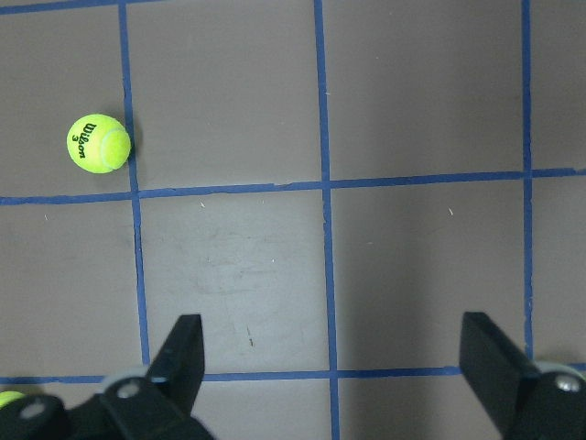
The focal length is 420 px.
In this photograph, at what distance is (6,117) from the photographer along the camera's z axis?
533 millimetres

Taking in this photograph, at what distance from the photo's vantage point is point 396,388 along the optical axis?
0.517 m

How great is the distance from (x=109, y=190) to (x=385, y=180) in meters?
0.344

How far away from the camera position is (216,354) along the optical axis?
1.732 feet

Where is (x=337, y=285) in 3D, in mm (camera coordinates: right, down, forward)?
(50, 81, 520)

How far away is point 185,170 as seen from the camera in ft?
1.725

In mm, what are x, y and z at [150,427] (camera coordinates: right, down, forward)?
(-30, 43, 87)

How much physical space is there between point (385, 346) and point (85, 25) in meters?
0.543

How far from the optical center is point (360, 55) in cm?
51.6

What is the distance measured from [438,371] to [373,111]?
32.6 cm

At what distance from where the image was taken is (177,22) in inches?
20.49

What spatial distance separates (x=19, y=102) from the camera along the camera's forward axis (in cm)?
53.2

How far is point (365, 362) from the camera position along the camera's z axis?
519 millimetres

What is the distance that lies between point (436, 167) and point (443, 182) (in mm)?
21

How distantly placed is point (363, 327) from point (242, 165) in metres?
0.248

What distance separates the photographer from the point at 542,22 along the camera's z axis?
51.1 cm

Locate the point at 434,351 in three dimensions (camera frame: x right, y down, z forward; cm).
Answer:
(16.7, 16.1, 51.5)

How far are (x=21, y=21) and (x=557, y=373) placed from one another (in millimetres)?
656
